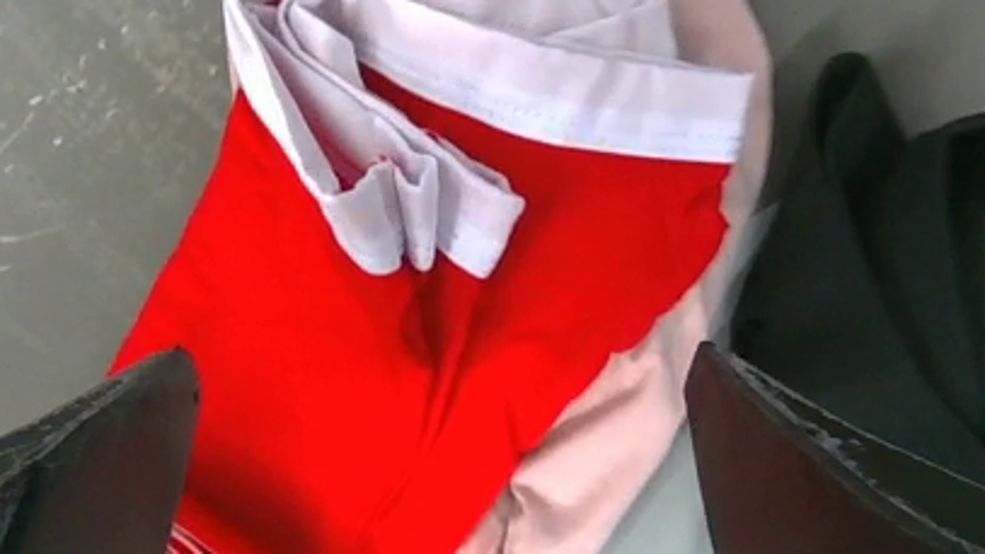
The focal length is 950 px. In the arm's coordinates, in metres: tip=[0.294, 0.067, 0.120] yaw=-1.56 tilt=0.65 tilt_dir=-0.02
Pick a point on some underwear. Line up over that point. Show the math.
Underwear: at (393, 381)
Going straight down, the gripper lands at: (438, 278)
Gap right in the image ≈ -0.010 m
Gap up in the image ≈ -0.028 m
Image right, in the arm's axes = (cos(yaw), sin(yaw)) = (cos(-1.56), sin(-1.56)) = (0.011, -1.000)
Image up, in the arm's axes = (-sin(yaw), cos(yaw)) = (1.000, 0.011)
Move = gap right × image right + gap up × image up = -0.010 × (0.011, -1.000) + (-0.028) × (1.000, 0.011) = (-0.028, 0.010) m
Target = tip + move = (0.294, 0.067) + (-0.028, 0.010) = (0.266, 0.077) m
Length of the move = √((-0.028)² + 0.010²) = 0.030 m
Lined up to begin with (within 0.02 m)? 0.030 ≥ 0.02, so no
